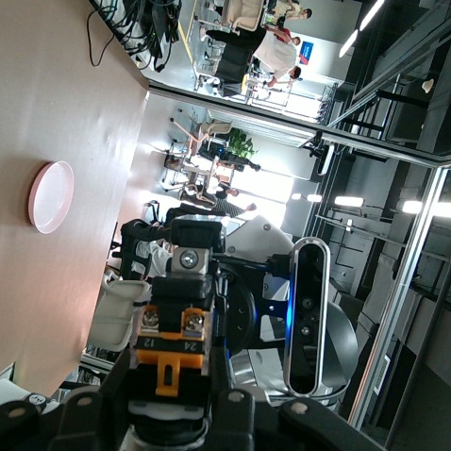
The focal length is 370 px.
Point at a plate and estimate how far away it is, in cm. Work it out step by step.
Pixel: (52, 192)
Edges: (41, 232), (59, 161)
Size in pixels = √((59 - 41)² + (232 - 161)²) = 73 px
Actual size ≈ 18.5 cm
Distance from the camera = focal length · actual size / size in pixels = 370 · 18.5 / 73 = 93.8 cm
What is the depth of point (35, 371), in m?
1.148
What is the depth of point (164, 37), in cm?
124.1
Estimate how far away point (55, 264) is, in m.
1.073
